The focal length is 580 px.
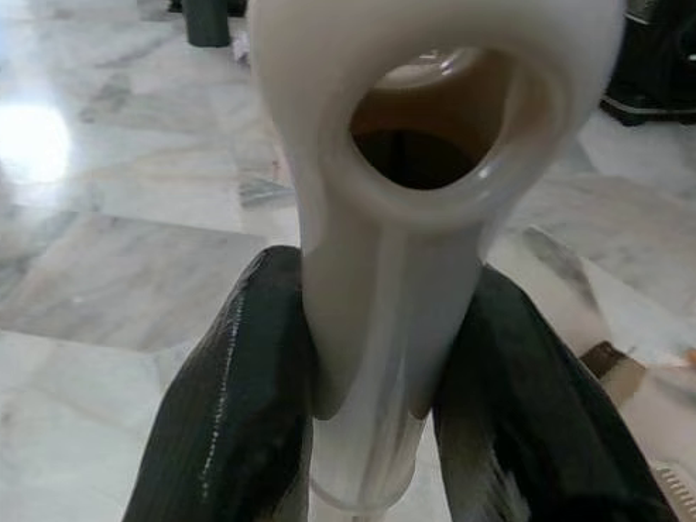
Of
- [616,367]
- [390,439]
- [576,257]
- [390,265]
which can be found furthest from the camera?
[576,257]

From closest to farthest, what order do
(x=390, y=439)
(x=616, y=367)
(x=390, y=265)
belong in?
(x=390, y=265), (x=390, y=439), (x=616, y=367)

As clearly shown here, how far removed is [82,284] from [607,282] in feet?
3.338

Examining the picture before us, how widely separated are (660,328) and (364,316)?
1.176 m

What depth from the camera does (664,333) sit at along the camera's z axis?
108.2 cm

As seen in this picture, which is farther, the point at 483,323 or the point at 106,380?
the point at 106,380

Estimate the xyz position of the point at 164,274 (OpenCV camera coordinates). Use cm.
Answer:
(-35.5, 2.6, 110.1)

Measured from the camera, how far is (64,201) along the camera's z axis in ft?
4.032

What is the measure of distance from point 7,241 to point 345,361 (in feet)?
4.156

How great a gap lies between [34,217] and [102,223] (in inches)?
5.86

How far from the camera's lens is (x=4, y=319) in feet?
3.304

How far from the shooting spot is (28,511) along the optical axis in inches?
31.82

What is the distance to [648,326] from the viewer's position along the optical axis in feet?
3.577

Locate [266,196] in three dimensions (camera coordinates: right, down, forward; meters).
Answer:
(-0.183, -0.144, 1.277)

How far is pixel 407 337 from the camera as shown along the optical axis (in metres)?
0.070

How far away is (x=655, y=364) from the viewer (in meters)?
1.035

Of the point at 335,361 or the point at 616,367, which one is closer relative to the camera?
the point at 335,361

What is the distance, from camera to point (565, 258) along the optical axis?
1.200 meters

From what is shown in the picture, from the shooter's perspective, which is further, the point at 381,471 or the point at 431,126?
the point at 381,471

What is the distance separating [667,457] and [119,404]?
0.859 m

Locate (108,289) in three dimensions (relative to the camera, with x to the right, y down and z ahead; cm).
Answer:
(-45.1, 5.4, 106.7)

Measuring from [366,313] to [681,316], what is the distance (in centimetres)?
121.9

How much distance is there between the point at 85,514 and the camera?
0.810 m
